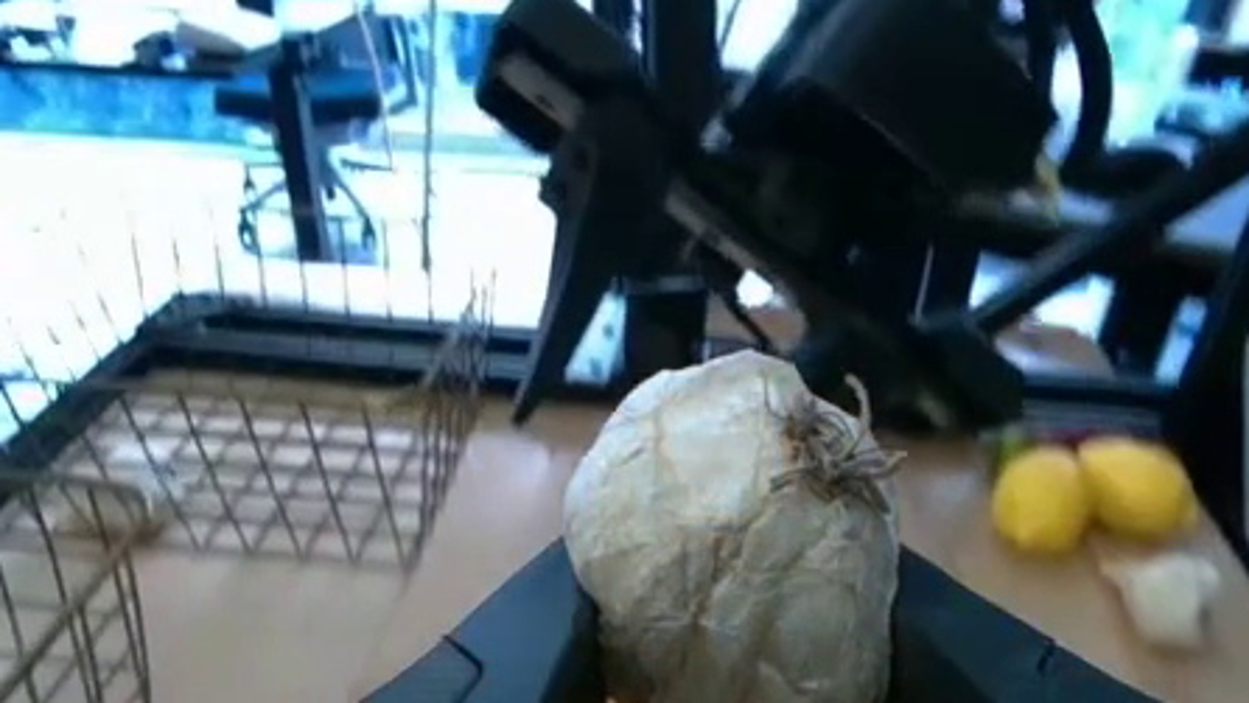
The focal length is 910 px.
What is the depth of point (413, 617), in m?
0.456
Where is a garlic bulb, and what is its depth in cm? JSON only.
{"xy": [729, 561], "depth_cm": 8.2}
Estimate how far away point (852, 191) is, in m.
0.250
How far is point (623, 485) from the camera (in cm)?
9.0
